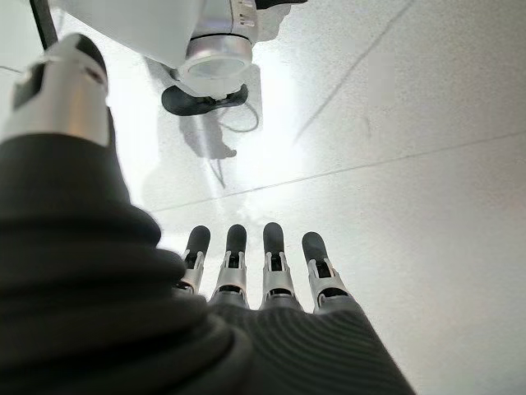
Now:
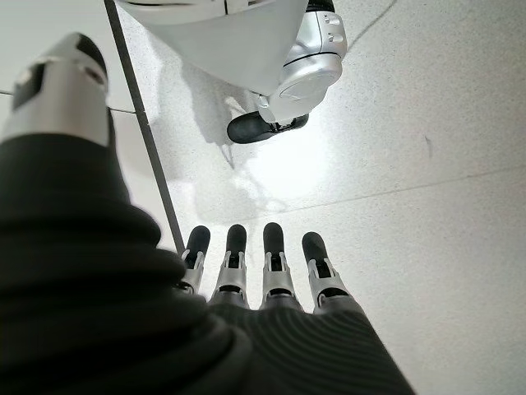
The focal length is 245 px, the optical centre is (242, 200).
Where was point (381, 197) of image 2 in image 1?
[324, 179]
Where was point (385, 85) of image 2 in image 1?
[321, 64]
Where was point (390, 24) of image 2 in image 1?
[324, 2]
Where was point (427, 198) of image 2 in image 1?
[369, 179]
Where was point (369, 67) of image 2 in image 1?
[305, 45]
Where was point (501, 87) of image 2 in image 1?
[435, 67]
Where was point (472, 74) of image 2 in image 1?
[405, 54]
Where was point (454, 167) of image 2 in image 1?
[393, 147]
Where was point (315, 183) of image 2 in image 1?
[257, 164]
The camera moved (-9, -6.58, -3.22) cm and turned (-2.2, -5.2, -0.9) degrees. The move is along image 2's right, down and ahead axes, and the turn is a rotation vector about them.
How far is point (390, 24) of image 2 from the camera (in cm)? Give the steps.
Match in image 1: (324, 2)
Lens distortion: small
Without the rotation = (324, 2) rotated by (2.2, 5.2, 0.9) degrees = (356, -20)
Shift in y = -20 - 24 = -44 px
Pixels from centre = -20 - 200 = -220 px
Depth = (focal length * move down - pixels from centre * move ahead) / shift = (245 * (-6.58) - (-220) * (-3.22)) / (-44) = (-1612.1 - 708.4) / (-44) = -2320.5 / (-44) = 52.7 cm
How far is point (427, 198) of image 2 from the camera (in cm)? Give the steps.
Match in image 1: (369, 179)
Lens distortion: small
Without the rotation = (369, 179) rotated by (2.2, 5.2, 0.9) degrees = (400, 170)
Shift in y = 170 - 198 = -28 px
Pixels from centre = 170 - 200 = -30 px
Depth = (focal length * move down - pixels from centre * move ahead) / shift = (245 * (-6.58) - (-30) * (-3.22)) / (-28) = (-1612.1 - 96.6) / (-28) = -1708.7 / (-28) = 61.0 cm
